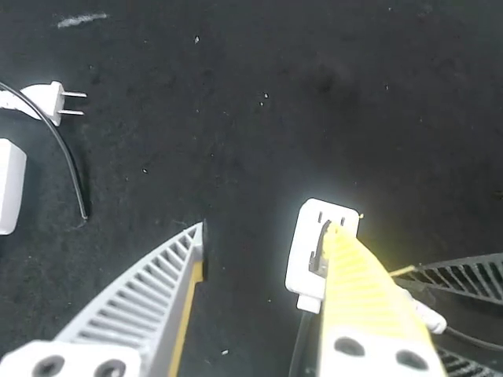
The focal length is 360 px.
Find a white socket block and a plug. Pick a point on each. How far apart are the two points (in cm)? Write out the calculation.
White socket block: pixel (12, 157), depth ≈ 19.1 cm
Plug: pixel (45, 96), depth ≈ 20.9 cm
Gap across the image ≈ 3.8 cm
Depth gap = 20.9 - 19.1 = 1.8 cm
Total distance = sqrt(gap across the image^2 + depth gap^2) = sqrt(3.8^2 + 1.8^2) = 4.2 cm
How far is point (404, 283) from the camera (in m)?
0.140
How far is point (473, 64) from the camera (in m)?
0.252
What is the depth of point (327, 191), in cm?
21.3
